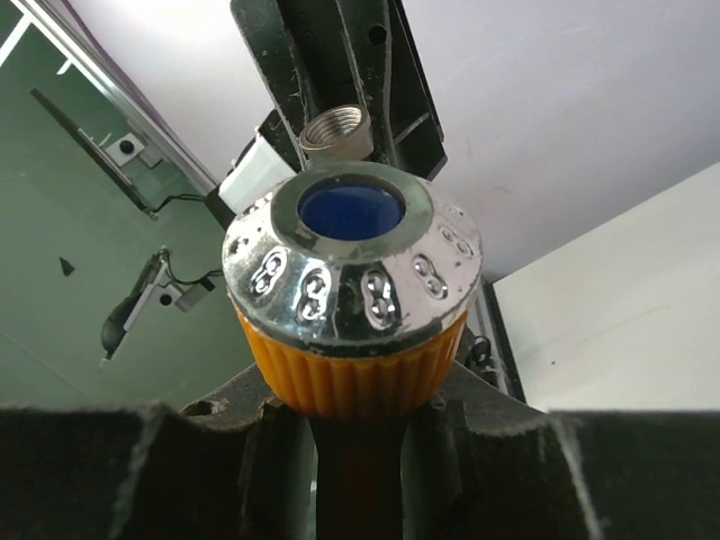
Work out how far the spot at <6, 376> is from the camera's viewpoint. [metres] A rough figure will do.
Approx. 1.36 metres.
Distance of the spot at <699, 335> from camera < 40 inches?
Yes.
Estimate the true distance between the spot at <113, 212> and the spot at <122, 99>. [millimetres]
Approx. 432 millimetres.
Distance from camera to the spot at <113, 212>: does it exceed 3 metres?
No.
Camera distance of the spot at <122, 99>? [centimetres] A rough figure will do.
Approx. 71 centimetres.
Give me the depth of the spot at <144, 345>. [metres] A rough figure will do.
Approx. 1.22 metres.
